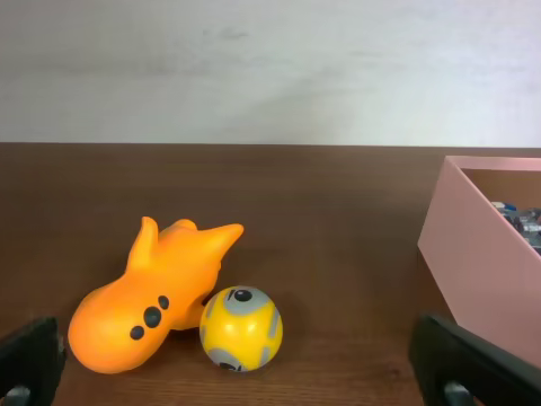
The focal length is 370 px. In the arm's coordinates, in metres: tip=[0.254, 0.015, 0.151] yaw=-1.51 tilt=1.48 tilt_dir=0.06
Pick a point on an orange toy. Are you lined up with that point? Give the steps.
Orange toy: pixel (147, 305)
Spot straight below the gripper: below the image
Offset right in the image ≈ -0.061 m
Offset up in the image ≈ 0.109 m
Image right, in the arm's axes = (cos(yaw), sin(yaw)) = (cos(-1.51), sin(-1.51)) = (0.061, -0.998)
Image up, in the arm's axes = (-sin(yaw), cos(yaw)) = (0.998, 0.061)
Move = offset right × image right + offset up × image up = -0.061 × (0.061, -0.998) + 0.109 × (0.998, 0.061) = (0.105, 0.068) m
New position = tip + move = (0.254, 0.015) + (0.105, 0.068) = (0.359, 0.083) m
Length of the move = √(0.105² + 0.068²) = 0.125 m
Lined up (within 0.02 m)? 0.125 ≥ 0.02, so no
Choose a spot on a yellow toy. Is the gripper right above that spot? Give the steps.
Yellow toy: pixel (240, 326)
Spot straight below the gripper: below the image
Offset right in the image ≈ 0.001 m
Offset up in the image ≈ 0.099 m
Image right, in the arm's axes = (cos(yaw), sin(yaw)) = (cos(-1.51), sin(-1.51)) = (0.061, -0.998)
Image up, in the arm's axes = (-sin(yaw), cos(yaw)) = (0.998, 0.061)
Move = offset right × image right + offset up × image up = 0.001 × (0.061, -0.998) + 0.099 × (0.998, 0.061) = (0.099, 0.005) m
New position = tip + move = (0.254, 0.015) + (0.099, 0.005) = (0.353, 0.020) m
Length of the move = √(0.099² + 0.005²) = 0.099 m
Lined up (within 0.02 m)? 0.099 ≥ 0.02, so no
